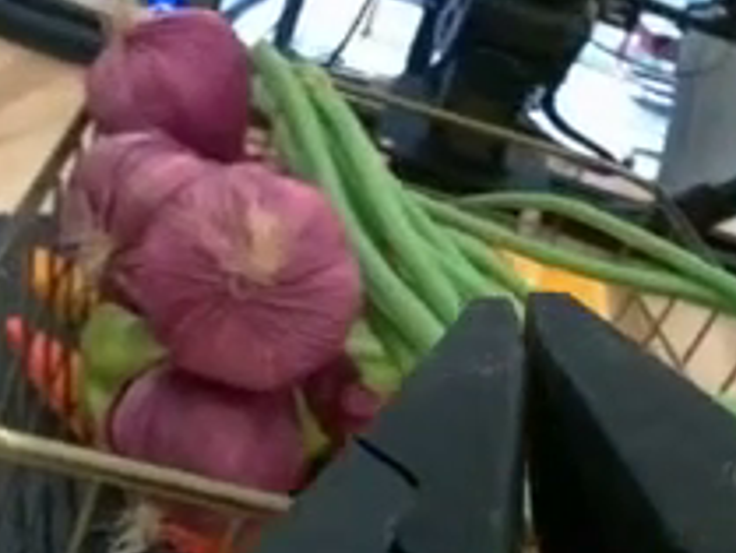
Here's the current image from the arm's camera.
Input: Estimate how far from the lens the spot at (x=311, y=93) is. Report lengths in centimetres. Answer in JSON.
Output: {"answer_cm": 35}
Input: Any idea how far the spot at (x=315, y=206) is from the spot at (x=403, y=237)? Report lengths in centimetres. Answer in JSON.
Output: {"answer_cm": 4}
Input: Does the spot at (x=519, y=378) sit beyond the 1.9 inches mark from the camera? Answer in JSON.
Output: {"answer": true}
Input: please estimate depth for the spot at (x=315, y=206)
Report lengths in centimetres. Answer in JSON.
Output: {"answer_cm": 26}
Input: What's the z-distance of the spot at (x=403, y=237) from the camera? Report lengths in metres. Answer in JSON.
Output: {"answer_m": 0.29}
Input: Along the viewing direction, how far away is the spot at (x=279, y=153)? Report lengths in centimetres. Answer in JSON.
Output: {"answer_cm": 33}
